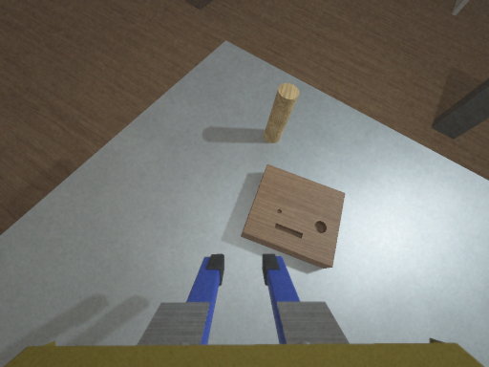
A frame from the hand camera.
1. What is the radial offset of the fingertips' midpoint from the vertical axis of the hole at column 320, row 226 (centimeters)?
11.1
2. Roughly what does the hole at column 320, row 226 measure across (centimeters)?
1.5
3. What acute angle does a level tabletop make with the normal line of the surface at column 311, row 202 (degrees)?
90
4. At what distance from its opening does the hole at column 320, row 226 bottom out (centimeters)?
0.9
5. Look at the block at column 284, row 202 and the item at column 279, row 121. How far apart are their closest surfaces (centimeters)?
5.1
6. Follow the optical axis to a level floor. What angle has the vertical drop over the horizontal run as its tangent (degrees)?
65
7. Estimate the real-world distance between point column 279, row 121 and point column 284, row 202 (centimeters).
10.4
